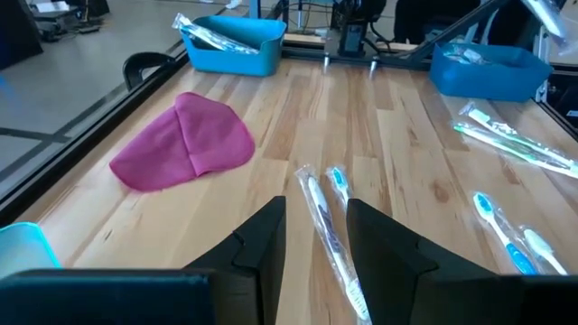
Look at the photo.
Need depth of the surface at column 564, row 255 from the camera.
30 centimeters
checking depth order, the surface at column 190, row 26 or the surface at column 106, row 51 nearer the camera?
The surface at column 190, row 26
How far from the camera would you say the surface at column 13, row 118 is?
203 centimeters
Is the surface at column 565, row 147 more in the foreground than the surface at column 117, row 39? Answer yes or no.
Yes
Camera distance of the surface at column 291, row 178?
38 centimeters
